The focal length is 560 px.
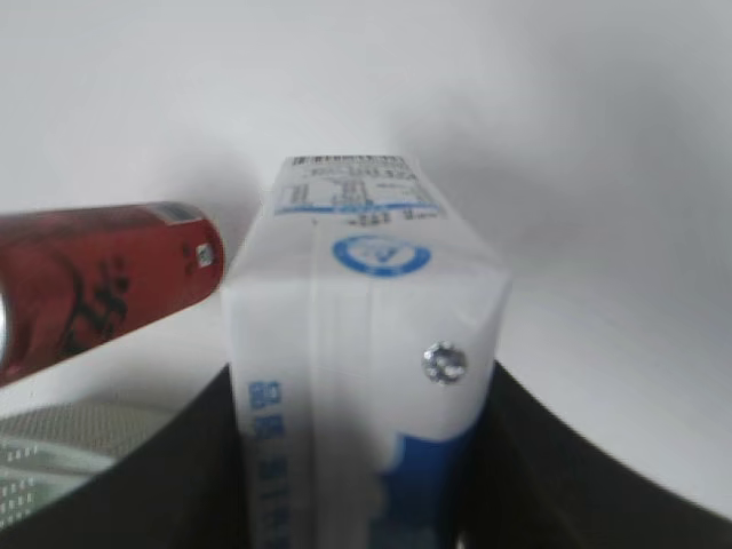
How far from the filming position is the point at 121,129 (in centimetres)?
29.1

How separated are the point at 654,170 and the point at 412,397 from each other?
0.742 feet

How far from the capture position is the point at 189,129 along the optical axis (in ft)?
0.94

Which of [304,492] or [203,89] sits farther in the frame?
[203,89]

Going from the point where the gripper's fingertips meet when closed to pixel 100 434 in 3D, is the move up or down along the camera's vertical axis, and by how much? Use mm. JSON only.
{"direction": "down", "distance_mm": 58}

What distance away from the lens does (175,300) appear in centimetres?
25.2

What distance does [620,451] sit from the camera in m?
0.28

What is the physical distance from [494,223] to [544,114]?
5.4 centimetres

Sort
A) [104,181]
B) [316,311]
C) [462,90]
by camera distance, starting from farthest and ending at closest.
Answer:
[104,181]
[462,90]
[316,311]

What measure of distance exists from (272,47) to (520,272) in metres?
0.16

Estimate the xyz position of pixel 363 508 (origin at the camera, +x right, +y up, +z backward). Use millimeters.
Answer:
(-1, -37, -83)

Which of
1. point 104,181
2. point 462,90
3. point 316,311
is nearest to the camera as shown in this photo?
point 316,311

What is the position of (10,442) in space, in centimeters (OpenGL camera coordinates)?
(-15.0, -7.9, -23.8)

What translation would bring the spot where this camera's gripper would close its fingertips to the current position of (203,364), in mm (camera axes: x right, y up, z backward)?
(-88, -35, -184)

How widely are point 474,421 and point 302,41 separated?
0.756 feet

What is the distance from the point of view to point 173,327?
304 mm

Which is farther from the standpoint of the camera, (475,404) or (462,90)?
(462,90)

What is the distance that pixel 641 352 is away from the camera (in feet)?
0.88

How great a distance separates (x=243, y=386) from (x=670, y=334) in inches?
9.78

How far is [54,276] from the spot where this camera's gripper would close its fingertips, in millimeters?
114

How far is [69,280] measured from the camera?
0.601 feet

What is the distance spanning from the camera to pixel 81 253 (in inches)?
7.55

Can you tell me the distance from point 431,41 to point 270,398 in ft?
0.73

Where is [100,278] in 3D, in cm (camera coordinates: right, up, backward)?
(-9.4, -0.9, -19.7)

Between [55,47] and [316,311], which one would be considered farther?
[55,47]

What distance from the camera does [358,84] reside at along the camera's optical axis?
0.884 feet

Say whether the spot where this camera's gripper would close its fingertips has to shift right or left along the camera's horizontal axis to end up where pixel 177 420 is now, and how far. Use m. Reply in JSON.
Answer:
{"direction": "left", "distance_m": 0.027}
